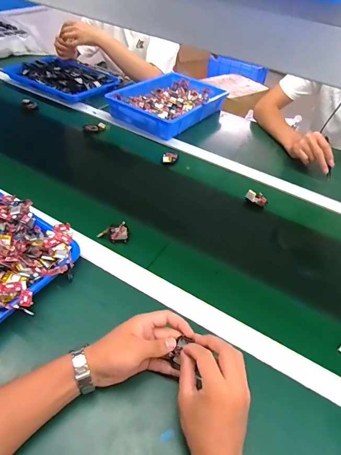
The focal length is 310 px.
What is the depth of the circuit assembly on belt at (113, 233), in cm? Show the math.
Opposite edges: (96, 237), (128, 226)
Real size ≈ 6.4 cm
Apparent size = √((128 − 96)² + (237 − 226)²) = 34 px
Depth = focal length × real size ÷ apparent size = 310 × 6.4 ÷ 34 = 58.4 cm
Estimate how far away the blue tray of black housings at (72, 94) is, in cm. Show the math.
Opposite edges: (3, 69), (119, 81)
Real size ≈ 38.8 cm
Apparent size = √((119 − 3)² + (81 − 69)²) = 117 px
Depth = focal length × real size ÷ apparent size = 310 × 38.8 ÷ 117 = 102.8 cm
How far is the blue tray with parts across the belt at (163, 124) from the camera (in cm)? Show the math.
Opposite edges: (122, 121), (221, 89)
Real size ≈ 34.3 cm
Apparent size = √((221 − 122)² + (121 − 89)²) = 104 px
Depth = focal length × real size ÷ apparent size = 310 × 34.3 ÷ 104 = 102.2 cm
